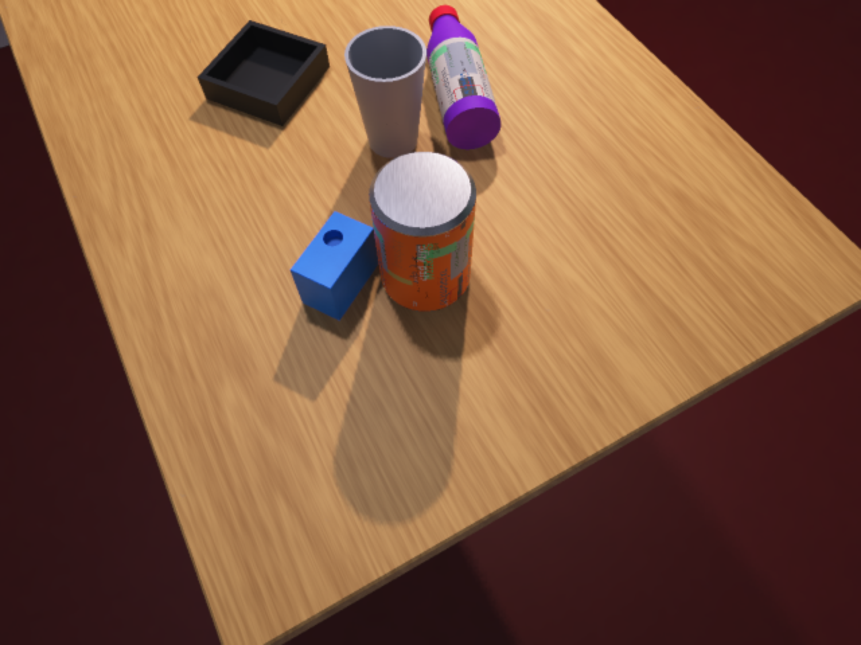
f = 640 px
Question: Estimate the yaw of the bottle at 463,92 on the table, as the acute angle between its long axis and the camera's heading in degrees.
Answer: 8

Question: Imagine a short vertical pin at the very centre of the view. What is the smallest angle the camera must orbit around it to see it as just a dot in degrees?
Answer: 28

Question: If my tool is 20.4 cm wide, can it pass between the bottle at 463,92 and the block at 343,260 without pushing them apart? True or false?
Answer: false

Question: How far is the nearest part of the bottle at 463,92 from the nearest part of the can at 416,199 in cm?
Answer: 9.9

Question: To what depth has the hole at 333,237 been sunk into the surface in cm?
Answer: 0.9

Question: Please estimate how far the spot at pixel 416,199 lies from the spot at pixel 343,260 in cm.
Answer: 8.3

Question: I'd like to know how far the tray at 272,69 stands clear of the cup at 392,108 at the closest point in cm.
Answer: 7.8

